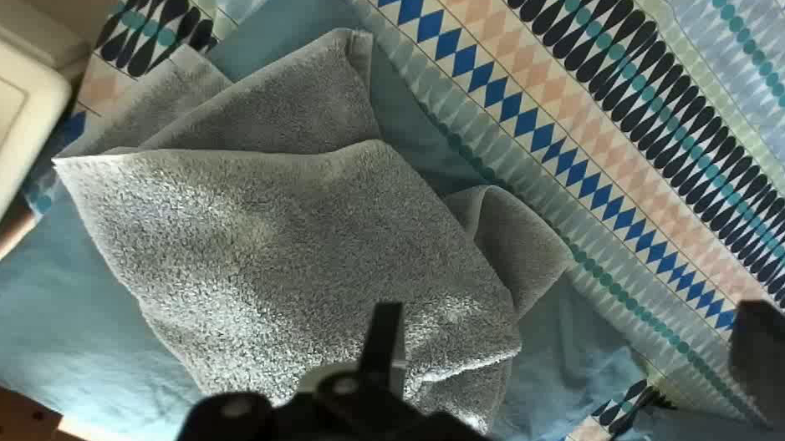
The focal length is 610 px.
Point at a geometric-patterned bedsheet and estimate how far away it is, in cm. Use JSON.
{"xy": [624, 68], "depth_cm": 67.5}
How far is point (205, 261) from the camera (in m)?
0.451
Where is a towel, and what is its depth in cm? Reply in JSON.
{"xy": [268, 225], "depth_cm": 46.9}
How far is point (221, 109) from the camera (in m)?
0.504
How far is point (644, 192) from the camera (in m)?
0.755
